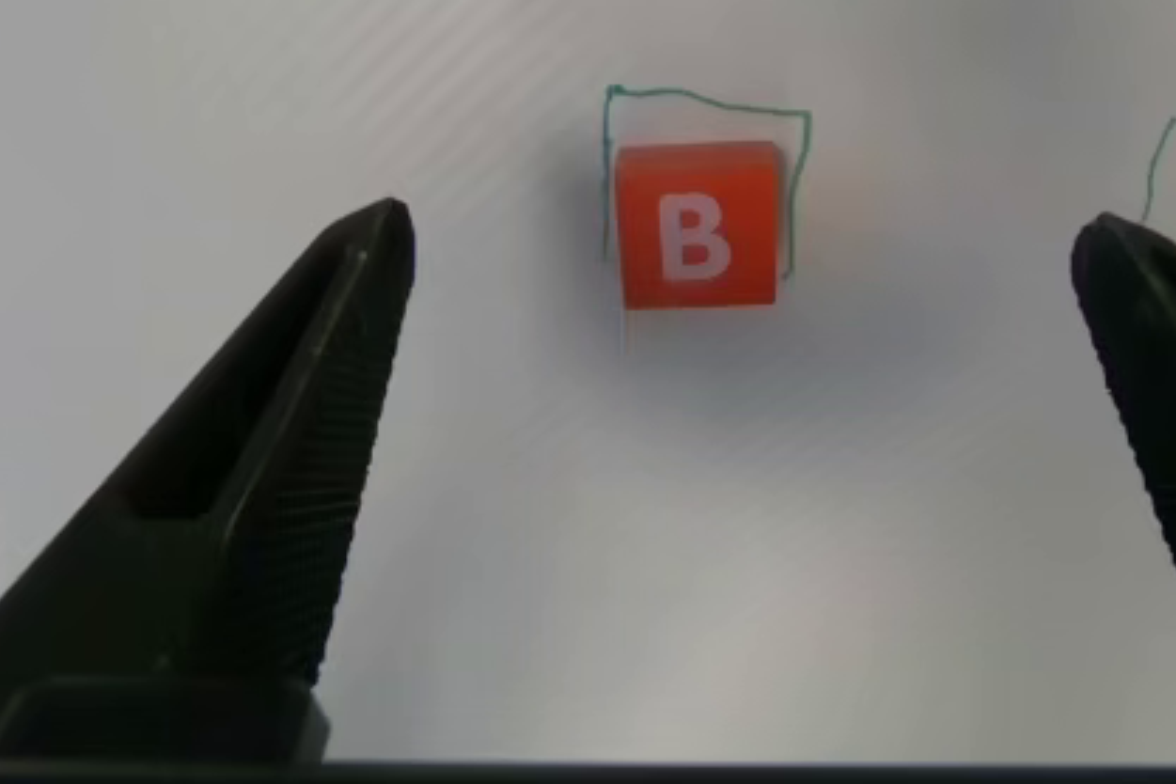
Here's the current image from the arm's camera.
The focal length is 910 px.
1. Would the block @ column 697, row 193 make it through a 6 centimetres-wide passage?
Yes
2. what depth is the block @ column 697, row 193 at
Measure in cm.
16.8 centimetres
